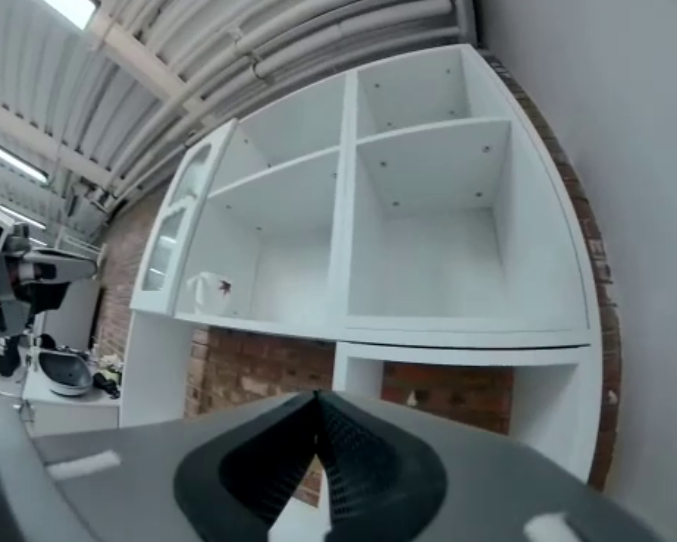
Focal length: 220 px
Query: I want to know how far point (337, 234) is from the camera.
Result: I'd estimate 31.3 cm.
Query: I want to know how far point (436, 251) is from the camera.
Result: I'd estimate 49.4 cm.
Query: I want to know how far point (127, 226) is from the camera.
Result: I'd estimate 187.1 cm.
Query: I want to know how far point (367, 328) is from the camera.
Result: I'd estimate 25.1 cm.
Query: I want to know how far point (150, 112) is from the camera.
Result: I'd estimate 113.3 cm.
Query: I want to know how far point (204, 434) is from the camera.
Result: I'd estimate 5.5 cm.
